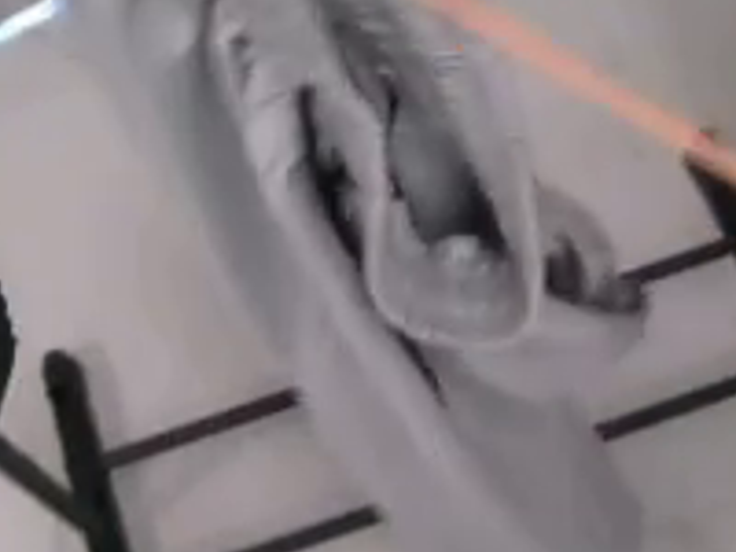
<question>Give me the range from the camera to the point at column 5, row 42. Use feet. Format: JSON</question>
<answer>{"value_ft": 4.7}</answer>
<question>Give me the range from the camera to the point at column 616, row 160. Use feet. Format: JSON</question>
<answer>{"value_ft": 4.2}</answer>
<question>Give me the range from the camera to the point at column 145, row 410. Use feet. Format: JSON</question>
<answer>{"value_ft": 4.0}</answer>
